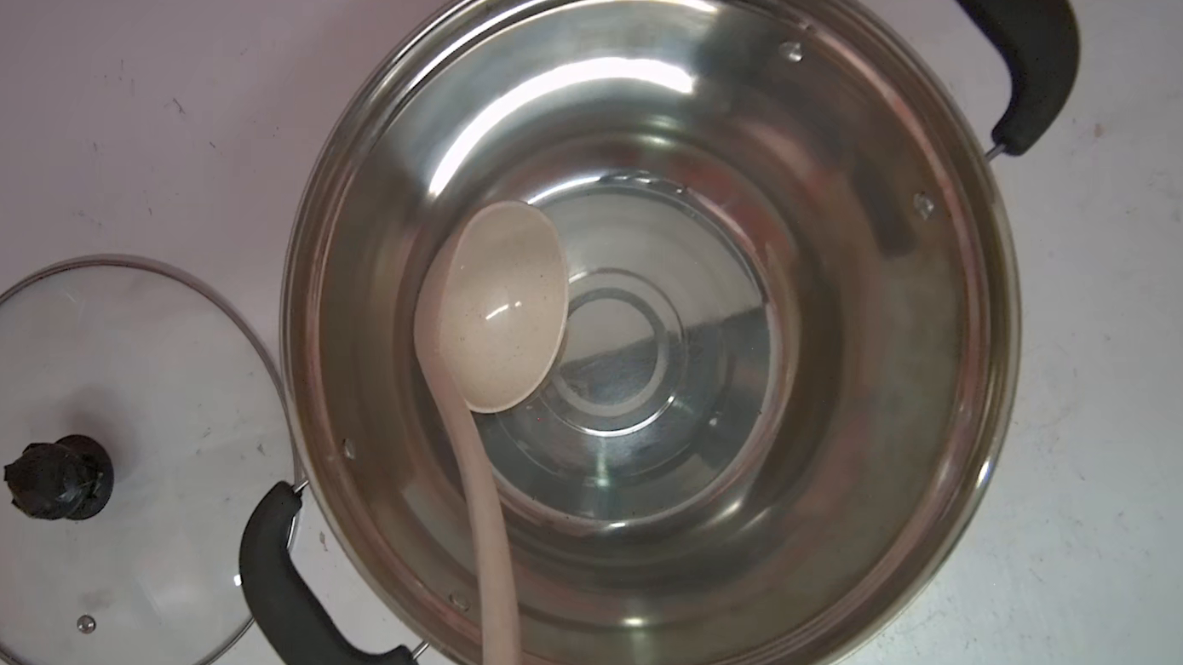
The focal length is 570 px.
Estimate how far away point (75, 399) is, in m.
0.352
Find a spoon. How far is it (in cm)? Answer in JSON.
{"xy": [492, 306], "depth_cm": 25.9}
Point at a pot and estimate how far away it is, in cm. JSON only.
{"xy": [743, 459], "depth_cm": 31.5}
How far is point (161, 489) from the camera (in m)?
0.346
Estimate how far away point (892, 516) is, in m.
0.222
